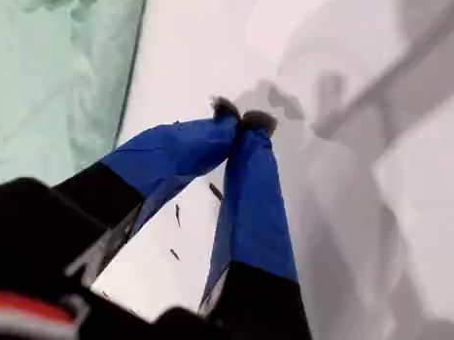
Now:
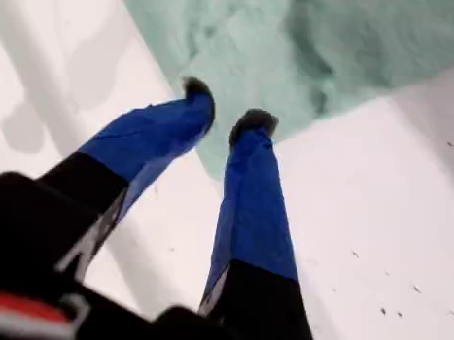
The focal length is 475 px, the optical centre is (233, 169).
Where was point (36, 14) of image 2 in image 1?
out of view
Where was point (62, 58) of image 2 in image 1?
out of view
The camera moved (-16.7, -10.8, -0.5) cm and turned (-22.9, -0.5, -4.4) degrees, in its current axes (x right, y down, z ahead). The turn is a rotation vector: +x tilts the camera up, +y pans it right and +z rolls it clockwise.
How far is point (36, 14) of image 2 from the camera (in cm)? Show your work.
Match in image 1: out of view, so can't triangulate
Depth ≈ 36.6 cm
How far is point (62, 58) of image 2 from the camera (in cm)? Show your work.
Match in image 1: out of view, so can't triangulate
Depth ≈ 36.8 cm
